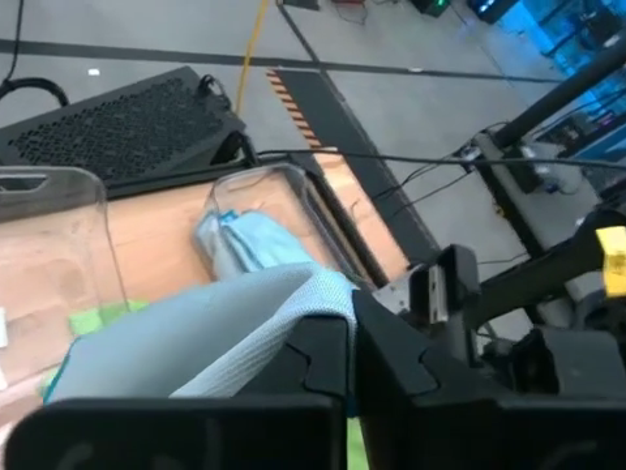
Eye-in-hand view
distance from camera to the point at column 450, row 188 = 2953mm
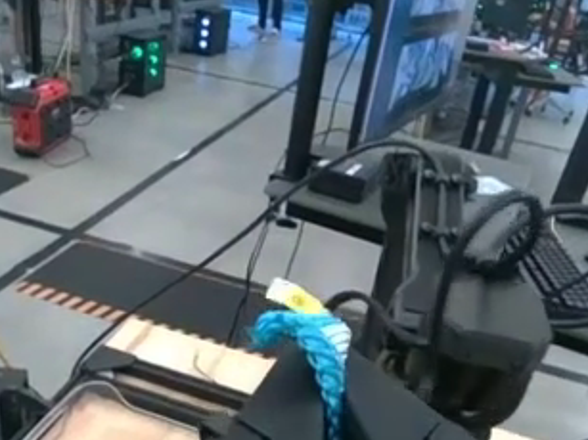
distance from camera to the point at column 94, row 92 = 4644mm
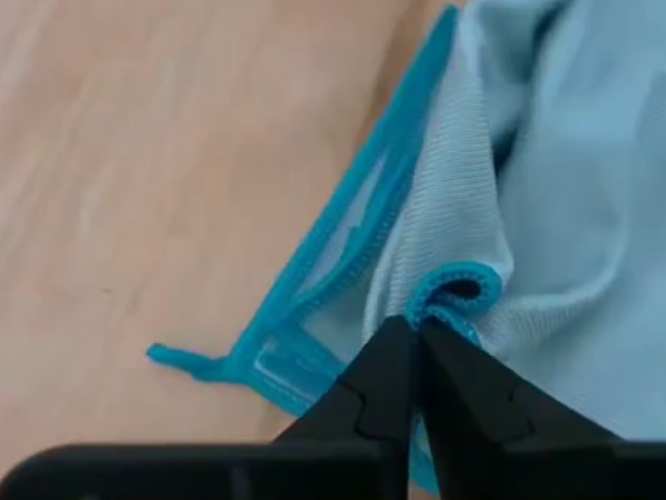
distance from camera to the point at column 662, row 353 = 111mm
